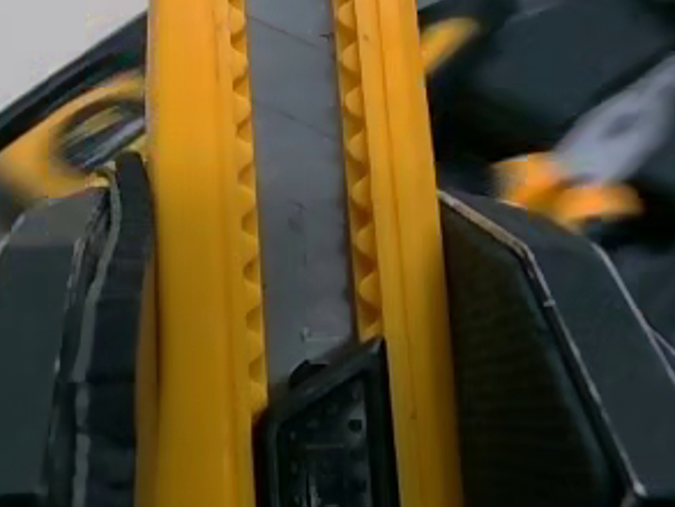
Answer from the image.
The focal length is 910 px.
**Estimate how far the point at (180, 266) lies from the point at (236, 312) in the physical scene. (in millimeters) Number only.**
7

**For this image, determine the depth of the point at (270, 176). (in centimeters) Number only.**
9.3

